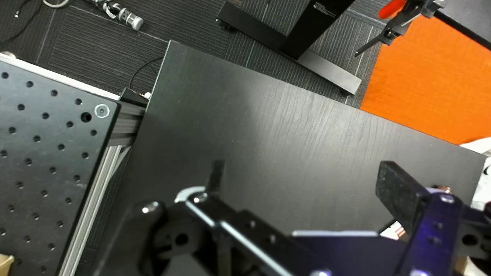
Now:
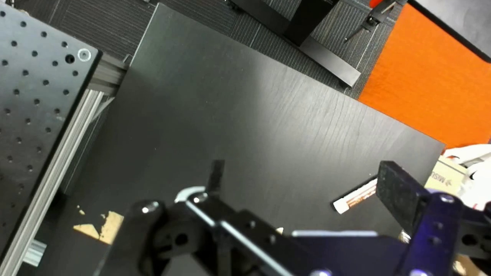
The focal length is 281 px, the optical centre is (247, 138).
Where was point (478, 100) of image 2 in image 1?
[478, 94]
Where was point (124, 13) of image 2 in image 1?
[114, 44]
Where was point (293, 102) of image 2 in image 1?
[325, 130]
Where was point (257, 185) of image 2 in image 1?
[297, 225]
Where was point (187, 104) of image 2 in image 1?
[212, 146]
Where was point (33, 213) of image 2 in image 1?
out of view
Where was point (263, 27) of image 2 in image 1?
[258, 44]
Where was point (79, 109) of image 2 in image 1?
[100, 170]
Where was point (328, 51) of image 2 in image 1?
[325, 60]
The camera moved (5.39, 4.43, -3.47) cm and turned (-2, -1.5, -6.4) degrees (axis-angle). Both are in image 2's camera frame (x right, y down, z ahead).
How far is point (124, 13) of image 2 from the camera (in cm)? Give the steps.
In image 1: (114, 44)
Lens distortion: small
Without the rotation = (114, 44) rotated by (2, 1.5, 6.4) degrees = (133, 20)
Disparity in x = 133 - 124 = 9 px, too small to triangulate
Estimated depth ≈ 120.1 cm
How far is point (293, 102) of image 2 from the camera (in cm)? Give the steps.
In image 1: (325, 130)
Lens distortion: small
Without the rotation = (325, 130) rotated by (2, 1.5, 6.4) degrees = (334, 129)
Disparity in x = 334 - 293 = 41 px
Pixels from centre = 334 - 247 = 87 px
Depth = (focal length × move right - pixels from centre × move ahead) / disparity = (281 × 5.39 - 87 × (-3.47)) / 41 = (1514.59 - (-301.89)) / 41 = 1816.48 / 41 = 44.3 cm
